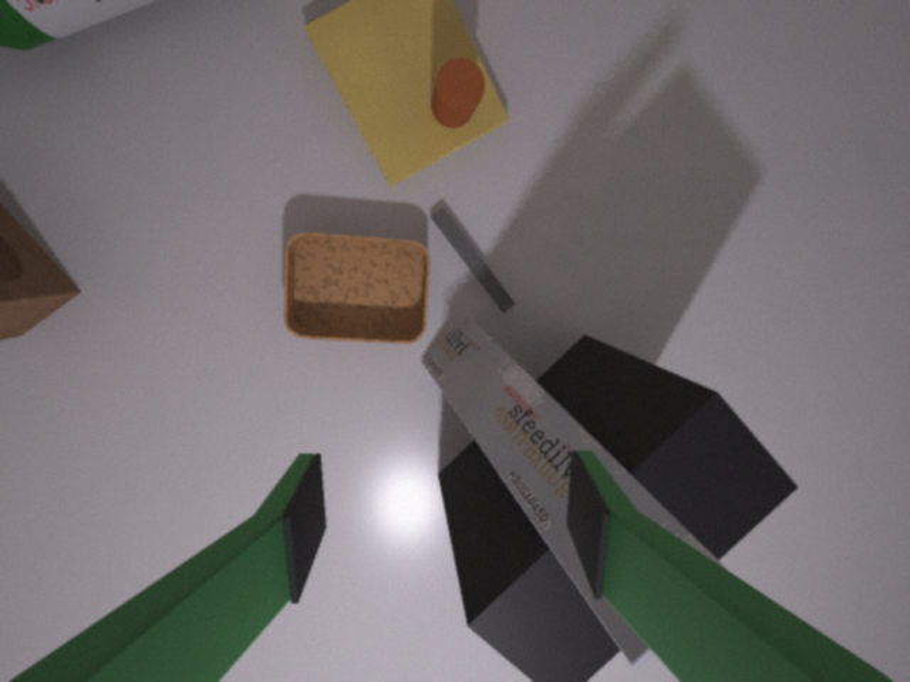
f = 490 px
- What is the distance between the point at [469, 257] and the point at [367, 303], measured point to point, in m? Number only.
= 0.067
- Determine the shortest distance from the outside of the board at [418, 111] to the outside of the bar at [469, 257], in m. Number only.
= 0.024
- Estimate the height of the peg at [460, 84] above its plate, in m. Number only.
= 0.035
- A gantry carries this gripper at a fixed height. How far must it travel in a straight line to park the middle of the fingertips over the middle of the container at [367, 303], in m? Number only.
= 0.050
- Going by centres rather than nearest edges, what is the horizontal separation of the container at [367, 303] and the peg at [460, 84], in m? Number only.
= 0.115
